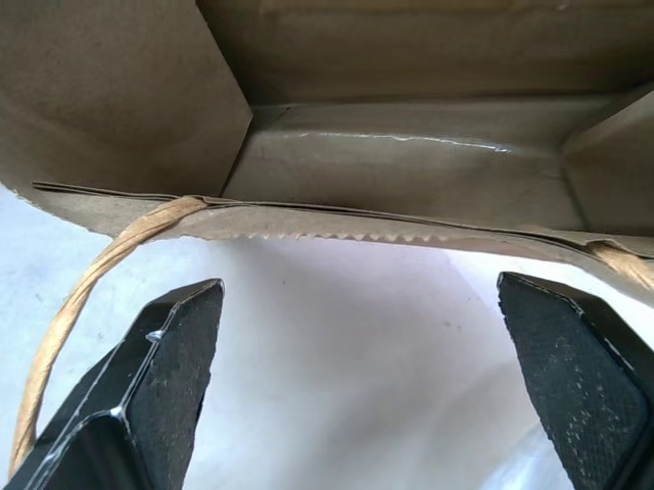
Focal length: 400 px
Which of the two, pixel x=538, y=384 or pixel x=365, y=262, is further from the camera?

pixel x=365, y=262

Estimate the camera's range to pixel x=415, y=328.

about 19.9 centimeters

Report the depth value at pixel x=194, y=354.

about 8.3 centimeters

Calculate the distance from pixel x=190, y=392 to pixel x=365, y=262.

about 15.7 centimeters

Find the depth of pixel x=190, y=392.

about 8.0 centimeters

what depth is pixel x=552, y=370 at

about 8.0 centimeters

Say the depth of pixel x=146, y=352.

about 6.6 centimeters

